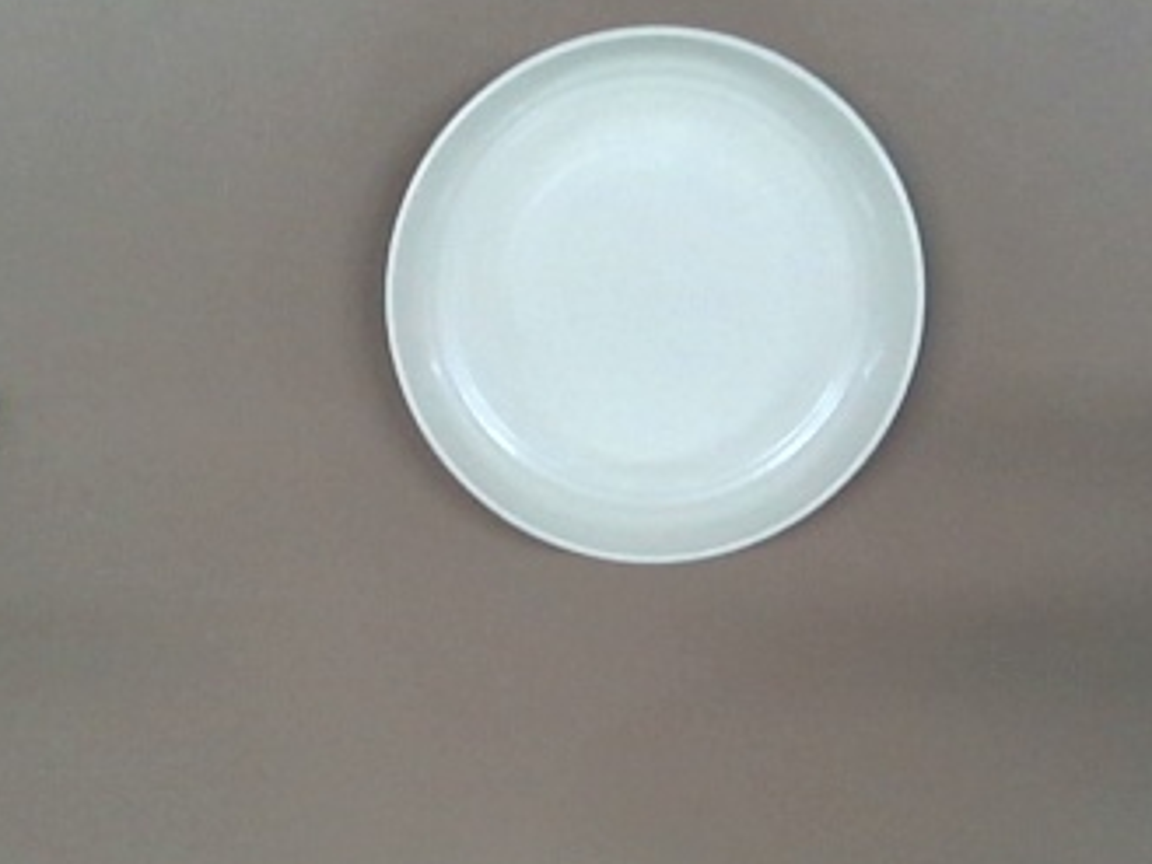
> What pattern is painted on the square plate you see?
The plate is round, not square, and it has no visible painted pattern.
> teleop here, will the beige plate seen at <656, 295> fit between the pads at 36cm open? Reply YES or NO.
YES.
> What's the depth to the beige plate seen at <656, 295>? Answer in cm. Use a full sentence.
From where the picture was taken, the beige plate seen at <656, 295> is about 51.9cm away.
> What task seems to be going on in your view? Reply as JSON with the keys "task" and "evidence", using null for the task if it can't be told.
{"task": null, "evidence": "A pale dish sits on a plain brownish-grey surface, and nothing is seen being moved or held."}
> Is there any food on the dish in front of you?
No, the dish is empty.
